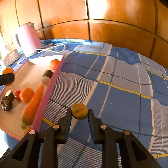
Prompt: Between point (36,57) and the carrot at (33,103), which is at greater depth?
Response: Point (36,57)

Prompt: checking depth order, point (57,80) or point (117,96) nearer the camera?
Response: Point (117,96)

Prompt: Is point (46,103) at less than 0.28 m from the camera? (Y/N)
Response: Y

Prompt: closer to camera: point (22,68) or point (101,148)?
Response: Point (101,148)

Prompt: Depth estimate for point (95,151), please. Round it.
Response: 0.09 m

Prompt: How distant is the carrot at (33,103) from point (95,151)? Round it.
Response: 0.15 m

